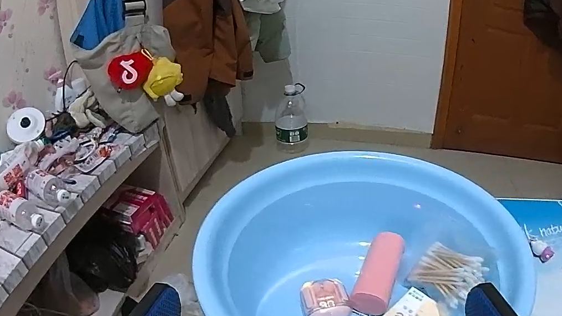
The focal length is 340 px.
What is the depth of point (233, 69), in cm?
104.3
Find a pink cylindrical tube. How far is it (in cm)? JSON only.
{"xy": [371, 295], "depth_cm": 28.4}
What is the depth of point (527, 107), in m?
1.52
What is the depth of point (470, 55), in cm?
143.5
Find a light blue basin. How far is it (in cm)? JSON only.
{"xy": [303, 220], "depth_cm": 34.9}
